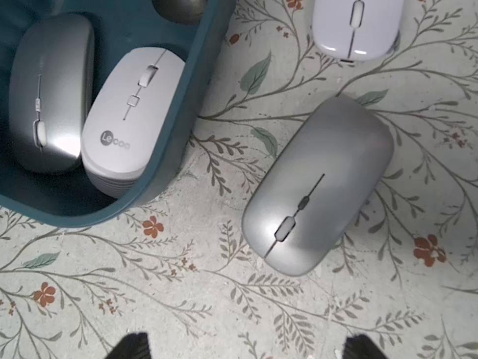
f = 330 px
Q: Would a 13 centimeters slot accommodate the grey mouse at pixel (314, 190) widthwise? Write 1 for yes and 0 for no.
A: 1
